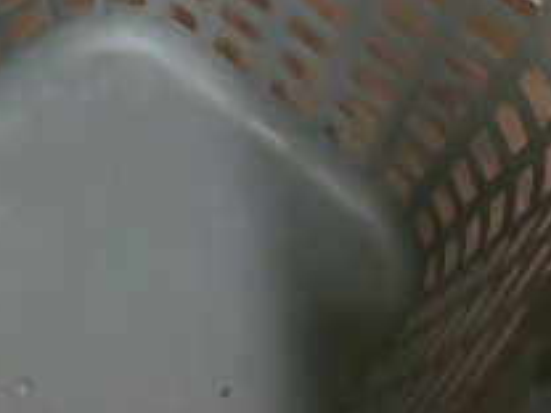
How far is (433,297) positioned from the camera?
385 millimetres

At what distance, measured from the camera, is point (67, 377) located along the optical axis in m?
0.398

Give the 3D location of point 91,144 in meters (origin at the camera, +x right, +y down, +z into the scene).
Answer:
(-0.089, -0.030, 0.449)

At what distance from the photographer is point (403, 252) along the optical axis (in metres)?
0.434

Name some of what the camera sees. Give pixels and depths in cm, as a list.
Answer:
- grey plastic basket (86, 313): 41.1 cm

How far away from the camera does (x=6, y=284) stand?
1.357 feet

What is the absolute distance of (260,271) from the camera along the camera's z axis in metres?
0.430

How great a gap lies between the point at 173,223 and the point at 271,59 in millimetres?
95

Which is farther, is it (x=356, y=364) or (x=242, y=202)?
(x=242, y=202)

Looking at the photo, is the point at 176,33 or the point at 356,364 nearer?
the point at 356,364

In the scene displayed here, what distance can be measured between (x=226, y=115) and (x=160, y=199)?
60 millimetres

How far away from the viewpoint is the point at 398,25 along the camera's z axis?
0.362 m

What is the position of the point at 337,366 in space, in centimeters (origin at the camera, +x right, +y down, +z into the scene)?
(3.1, 7.7, 41.0)

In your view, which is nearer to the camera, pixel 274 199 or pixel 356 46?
pixel 356 46

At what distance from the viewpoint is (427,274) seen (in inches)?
16.64

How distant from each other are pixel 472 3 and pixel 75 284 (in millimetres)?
222

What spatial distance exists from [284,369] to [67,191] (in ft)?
0.445

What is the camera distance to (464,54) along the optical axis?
1.128 feet
